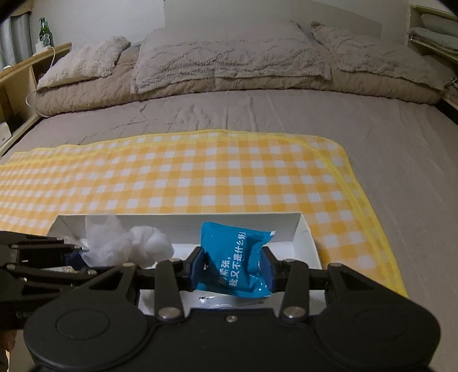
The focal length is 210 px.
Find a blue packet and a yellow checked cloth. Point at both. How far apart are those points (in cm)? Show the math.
Blue packet: pixel (232, 249), depth ≈ 13.1 cm
Yellow checked cloth: pixel (205, 171), depth ≈ 34.7 cm
Difference across the image ≈ 9.0 cm
Depth difference = 34.7 − 13.1 = 21.6 cm
Total distance = √(difference across the image² + depth difference²) = √(9.0² + 21.6²) = 23.4 cm
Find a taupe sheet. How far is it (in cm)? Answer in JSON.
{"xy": [401, 147], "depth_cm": 40.6}
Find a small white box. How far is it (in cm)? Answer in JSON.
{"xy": [291, 240], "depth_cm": 24.8}
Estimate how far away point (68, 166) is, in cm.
38.1
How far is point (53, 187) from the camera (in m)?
0.337
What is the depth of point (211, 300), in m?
0.202
